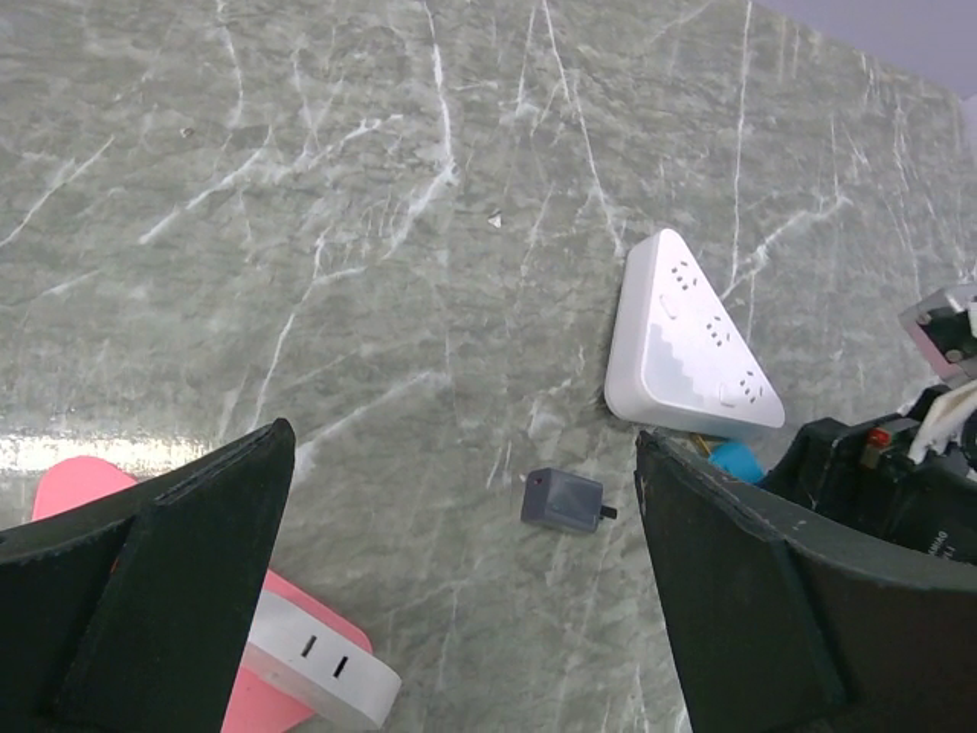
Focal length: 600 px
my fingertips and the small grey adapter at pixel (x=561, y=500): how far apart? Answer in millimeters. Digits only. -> 176
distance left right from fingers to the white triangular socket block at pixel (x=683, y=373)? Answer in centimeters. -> 11.8 right
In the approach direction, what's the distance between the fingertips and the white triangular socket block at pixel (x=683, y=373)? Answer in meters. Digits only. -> 0.139
